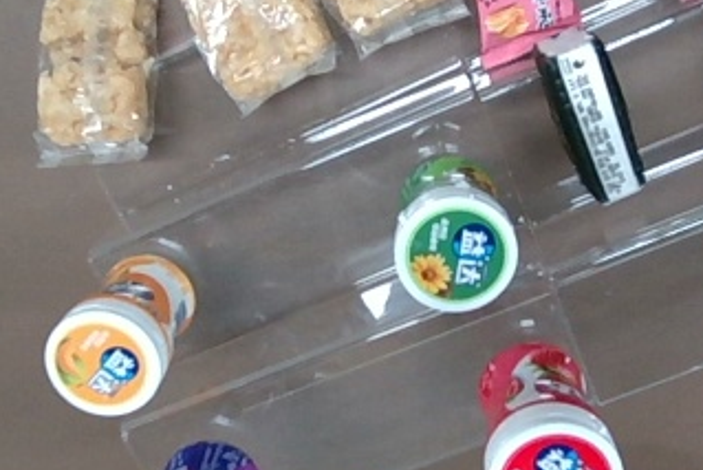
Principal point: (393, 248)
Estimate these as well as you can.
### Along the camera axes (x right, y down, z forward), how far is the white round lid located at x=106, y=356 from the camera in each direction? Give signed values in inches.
(-5.2, 2.0, 15.5)

